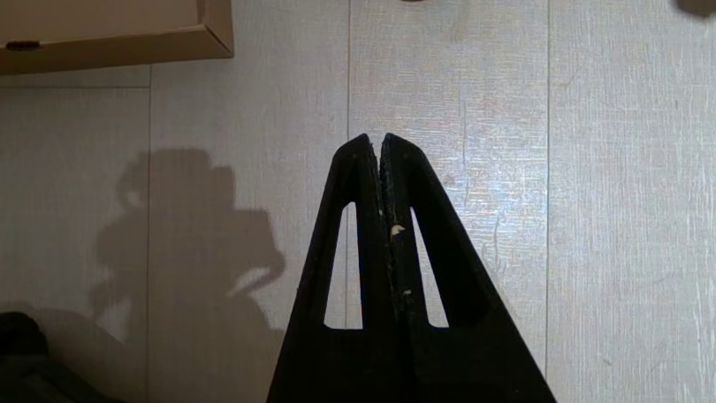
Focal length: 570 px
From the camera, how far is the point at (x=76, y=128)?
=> 577 mm
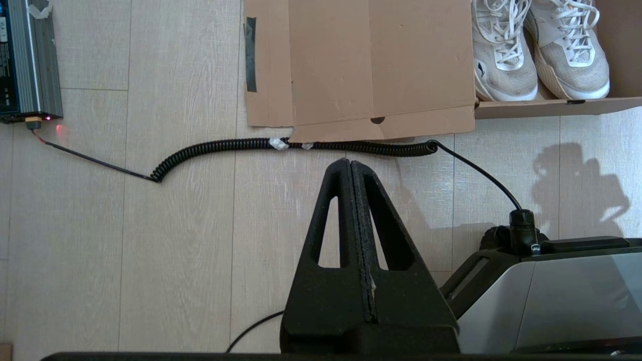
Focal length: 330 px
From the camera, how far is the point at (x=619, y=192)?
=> 621 mm
